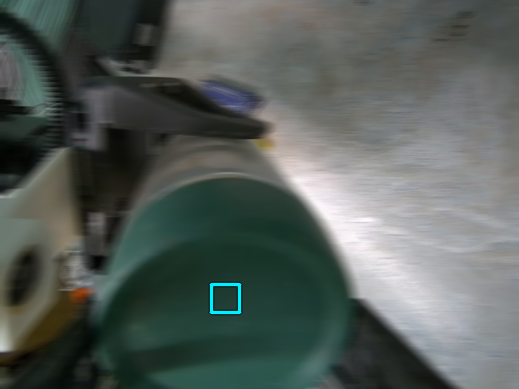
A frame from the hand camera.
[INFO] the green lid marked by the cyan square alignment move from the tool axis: right 0.0 inches; up 0.9 inches
